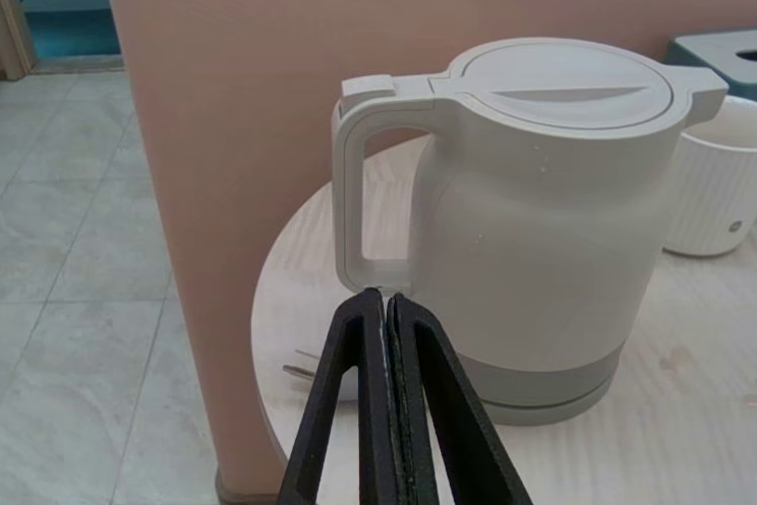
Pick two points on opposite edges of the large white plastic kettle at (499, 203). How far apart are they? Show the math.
Actual size ~ 17.1 cm
Endpoints: (334, 137), (653, 265)
Apparent size = sqrt((653 - 334)**2 + (265 - 137)**2) = 344 px
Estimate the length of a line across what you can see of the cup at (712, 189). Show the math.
Actual size ~ 12.5 cm
Endpoints: (682, 253), (754, 102)
Apparent size = sqrt((754 - 682)**2 + (253 - 102)**2) = 167 px
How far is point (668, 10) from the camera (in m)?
0.620
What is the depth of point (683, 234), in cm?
49.4
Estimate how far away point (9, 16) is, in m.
2.529
